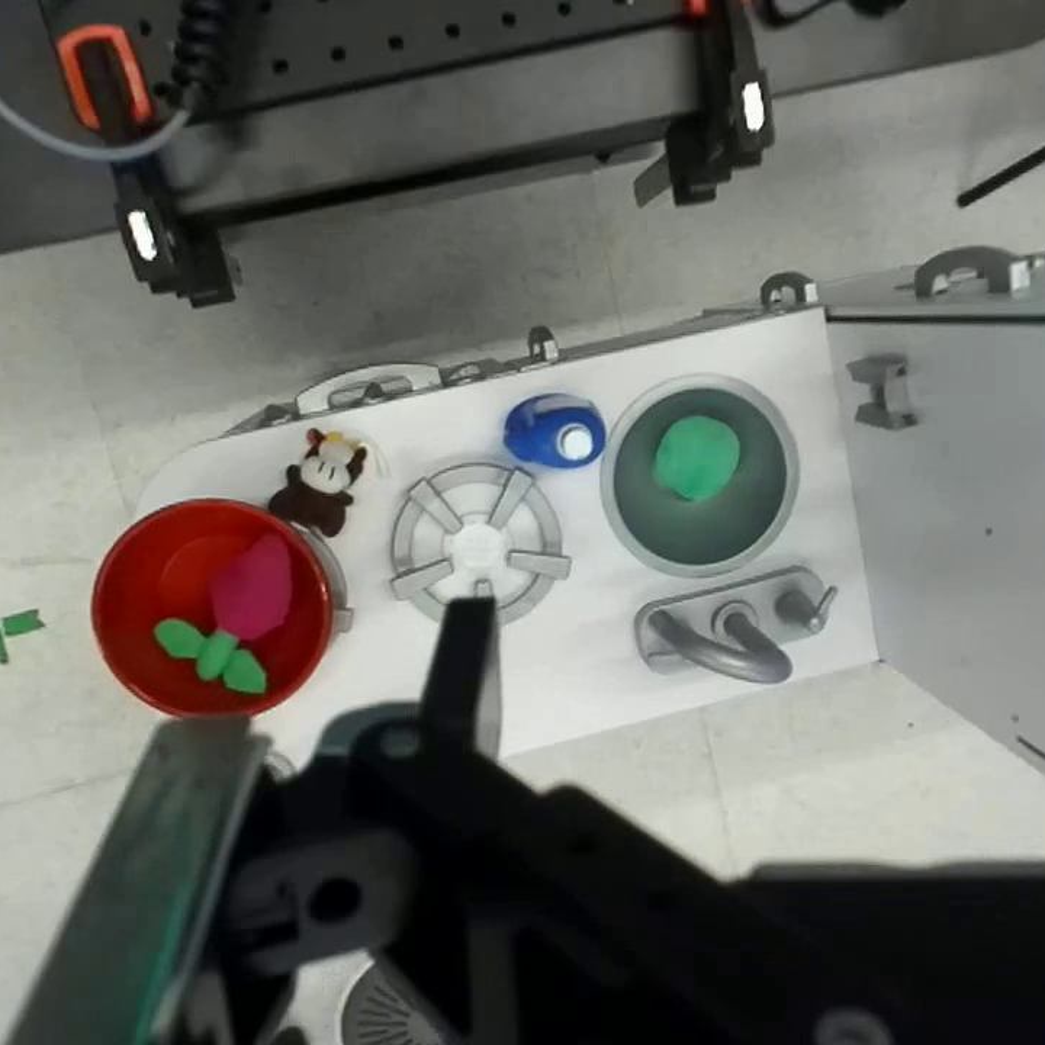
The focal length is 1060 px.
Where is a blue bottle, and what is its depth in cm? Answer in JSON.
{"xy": [552, 425], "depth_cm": 72.3}
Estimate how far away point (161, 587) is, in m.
0.760
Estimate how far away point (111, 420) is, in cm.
119.1
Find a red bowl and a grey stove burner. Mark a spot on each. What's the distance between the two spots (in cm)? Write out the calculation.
Red bowl: at (166, 560), depth ≈ 75.6 cm
Grey stove burner: at (475, 546), depth ≈ 81.1 cm
Difference across the image ≈ 21.3 cm
Depth difference = 81.1 − 75.6 = 5.5 cm
Total distance = √(difference across the image² + depth difference²) = √(21.3² + 5.5²) = 22.0 cm
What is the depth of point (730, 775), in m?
1.378
